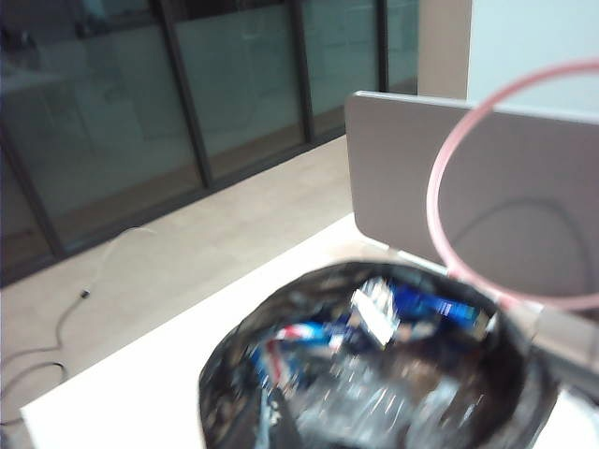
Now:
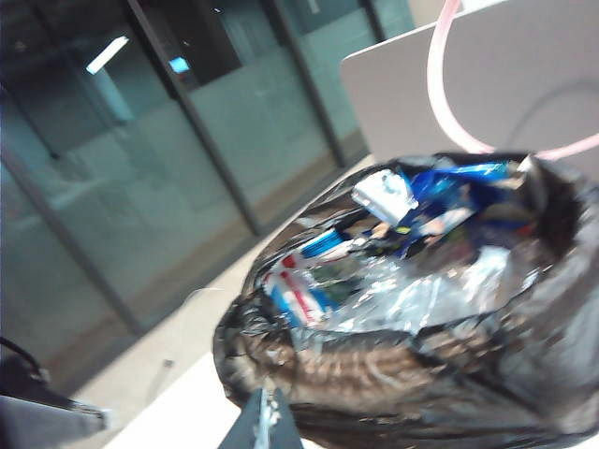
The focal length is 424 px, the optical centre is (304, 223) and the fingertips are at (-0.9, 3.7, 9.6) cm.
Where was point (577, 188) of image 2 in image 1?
[525, 360]
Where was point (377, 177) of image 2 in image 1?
[373, 286]
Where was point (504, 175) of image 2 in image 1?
[473, 324]
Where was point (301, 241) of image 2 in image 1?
[291, 317]
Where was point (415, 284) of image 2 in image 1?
[380, 396]
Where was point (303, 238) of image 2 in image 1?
[293, 314]
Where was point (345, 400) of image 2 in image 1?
out of view
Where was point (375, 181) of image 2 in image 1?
[372, 294]
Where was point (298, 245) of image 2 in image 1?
[287, 320]
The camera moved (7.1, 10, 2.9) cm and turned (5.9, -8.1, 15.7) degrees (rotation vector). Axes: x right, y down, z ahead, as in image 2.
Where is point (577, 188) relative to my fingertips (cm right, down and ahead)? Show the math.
Match in image 1: (525, 360)
Lens distortion: small
Without the rotation = (525, 360) rotated by (-5.9, 8.1, -15.7) degrees = (657, 342)
Parallax in y = 342 - 188 = 154 px
Pixels from centre = 342 - 223 = 119 px
Depth = (focal length × move down - pixels from centre × move ahead) / parallax = (424 × 10 - 119 × 2.9) / 154 = (4240 - 345.1) / 154 = 3894.9 / 154 = 25.3 cm
Right of the camera ≈ 16.1 cm
Down from the camera ≈ -2.1 cm
Offset = (right, down, depth) - fingertips = (16.1, -2.1, 25.3) - (-0.9, 3.7, 9.6) = (17.0, -5.8, 15.7) cm
Between the fingers? no
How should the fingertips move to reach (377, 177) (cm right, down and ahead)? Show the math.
Match in image 1: (373, 286)
Lens distortion: small
Without the rotation = (373, 286) rotated by (-5.9, 8.1, -15.7) degrees = (459, 303)
Parallax in y = 303 - 177 = 126 px
Pixels from centre = 303 - 223 = 80 px
Depth = (focal length × move down - pixels from centre × move ahead) / parallax = (424 × 10 - 80 × 2.9) / 126 = (4240 - 232) / 126 = 4008 / 126 = 31.8 cm
Right of the camera = (x - centre x) × depth / focal length = (377 - 304) × 31.8 / 424 = 5.5 cm
Down from the camera = (y - centre y) × depth / focal length = (177 - 223) × 31.8 / 424 = -3.4 cm
Offset = (right, down, depth) - fingertips = (5.5, -3.4, 31.8) - (-0.9, 3.7, 9.6) = (6.4, -7.1, 22.2) cm
Between the fingers? no
